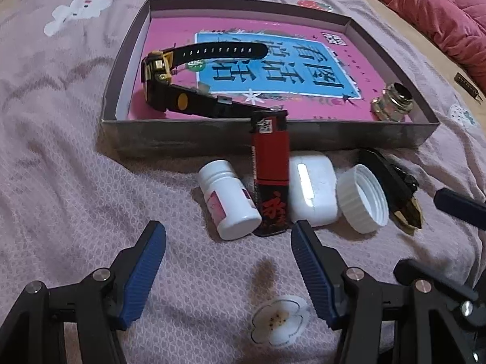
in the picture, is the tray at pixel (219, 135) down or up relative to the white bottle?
up
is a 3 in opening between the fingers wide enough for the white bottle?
yes
